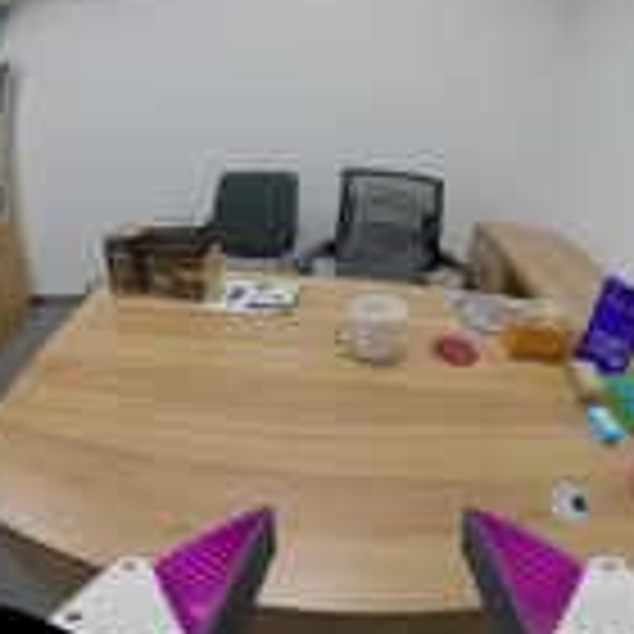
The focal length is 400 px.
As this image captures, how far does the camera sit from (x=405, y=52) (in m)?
1.538

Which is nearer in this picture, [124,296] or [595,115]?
[124,296]

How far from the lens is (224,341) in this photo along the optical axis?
2.337 feet

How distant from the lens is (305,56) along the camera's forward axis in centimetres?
159.5

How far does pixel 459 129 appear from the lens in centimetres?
169.5

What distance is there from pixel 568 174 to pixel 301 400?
1.728 metres

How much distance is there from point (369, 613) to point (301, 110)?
1.931m

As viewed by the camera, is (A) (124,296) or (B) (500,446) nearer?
(B) (500,446)

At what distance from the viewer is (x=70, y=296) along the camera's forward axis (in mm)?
2322

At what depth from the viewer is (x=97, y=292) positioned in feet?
2.935

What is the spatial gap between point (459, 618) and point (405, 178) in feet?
5.111

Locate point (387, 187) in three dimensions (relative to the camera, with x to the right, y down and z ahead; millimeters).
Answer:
(268, -528, 1529)

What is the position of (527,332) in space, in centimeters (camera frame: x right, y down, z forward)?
(38.6, 2.1, 65.9)

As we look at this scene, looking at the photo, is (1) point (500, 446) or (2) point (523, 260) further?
(2) point (523, 260)

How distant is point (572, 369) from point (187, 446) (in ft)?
2.213

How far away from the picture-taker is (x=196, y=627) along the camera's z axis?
7.2cm

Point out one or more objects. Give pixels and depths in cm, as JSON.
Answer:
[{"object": "purple box", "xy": [618, 314], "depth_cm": 62.3}, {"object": "walls", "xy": [319, 65], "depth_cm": 161.5}]

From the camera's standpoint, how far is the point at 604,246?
4.119 feet
